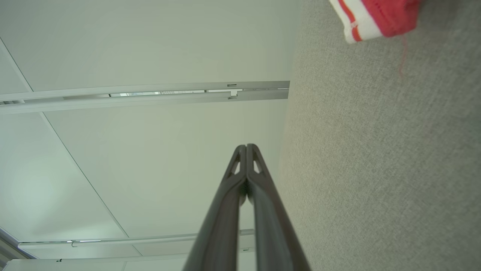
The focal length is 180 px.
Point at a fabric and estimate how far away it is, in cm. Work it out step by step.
Pixel: (373, 18)
Edges: (342, 21), (416, 21)
Span in the image = 416 - 342 = 74 px
Actual span ≈ 3.9 cm
Depth = focal length × actual span / span in the image = 180 × 3.9 / 74 = 9.5 cm
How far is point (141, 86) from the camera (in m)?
0.604
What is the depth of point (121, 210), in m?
0.924
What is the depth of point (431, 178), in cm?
11.3
